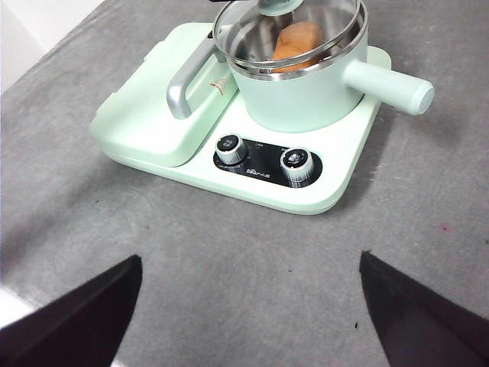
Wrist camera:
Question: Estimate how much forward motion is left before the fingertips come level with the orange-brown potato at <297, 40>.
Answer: Looks like 30.0 centimeters.

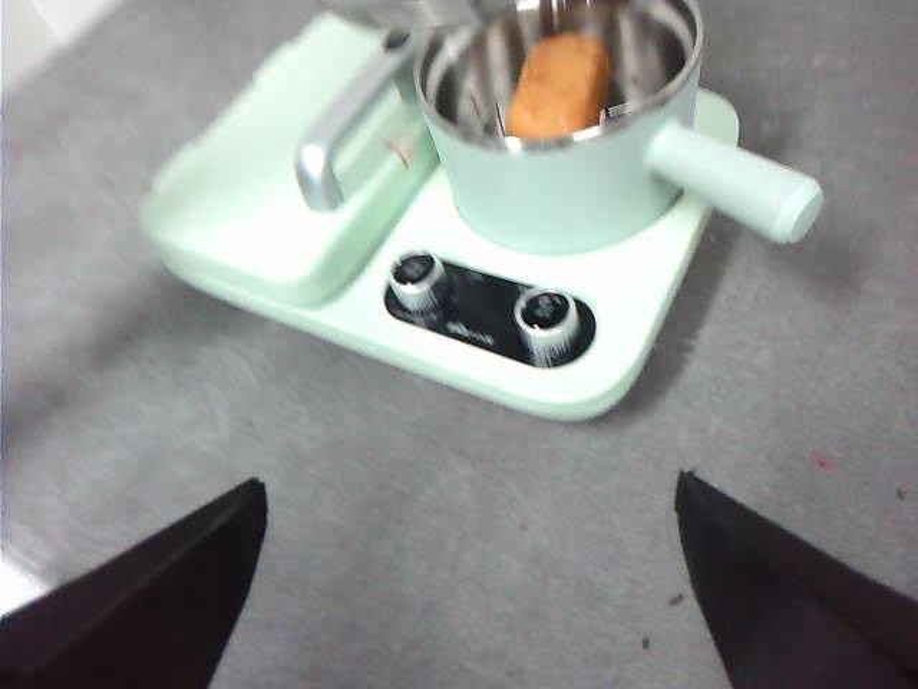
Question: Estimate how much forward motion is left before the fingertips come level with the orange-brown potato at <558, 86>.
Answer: Looks like 27.2 centimeters.

